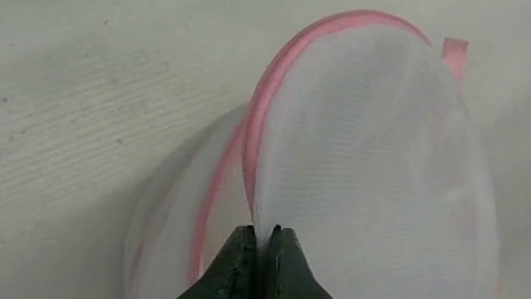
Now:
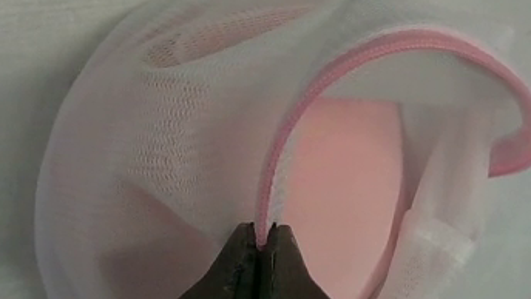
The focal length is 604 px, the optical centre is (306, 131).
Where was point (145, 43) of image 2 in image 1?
out of view
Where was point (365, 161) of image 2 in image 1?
out of view
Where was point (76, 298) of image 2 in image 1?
out of view
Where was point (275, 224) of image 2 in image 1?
on the gripper
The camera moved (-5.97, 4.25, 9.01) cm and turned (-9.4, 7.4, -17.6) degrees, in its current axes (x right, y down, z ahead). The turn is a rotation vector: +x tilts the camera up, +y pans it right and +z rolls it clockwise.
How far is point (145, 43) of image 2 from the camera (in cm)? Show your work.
Match in image 1: out of view, so can't triangulate
Depth by eye ~ 20.3 cm
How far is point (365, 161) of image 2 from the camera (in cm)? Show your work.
Match in image 1: out of view, so can't triangulate
Depth by eye ~ 23.7 cm
